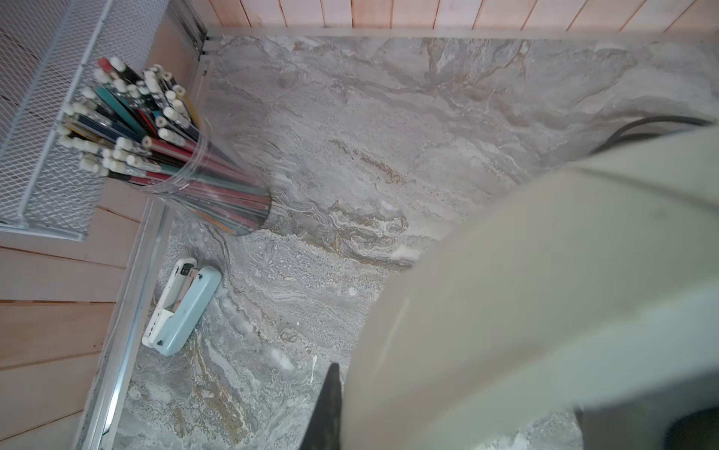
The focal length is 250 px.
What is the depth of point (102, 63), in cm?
18.0
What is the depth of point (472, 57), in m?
0.38
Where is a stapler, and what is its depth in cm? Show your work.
Location: (191, 286)
Edges: (160, 297), (199, 316)
Size in the image = √((199 - 160)² + (316 - 297)²) = 43 px
Real size ≈ 5.0 cm
Depth = focal length · real size / size in the image = 250 · 5.0 / 43 = 29.1 cm
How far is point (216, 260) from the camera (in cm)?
33.9
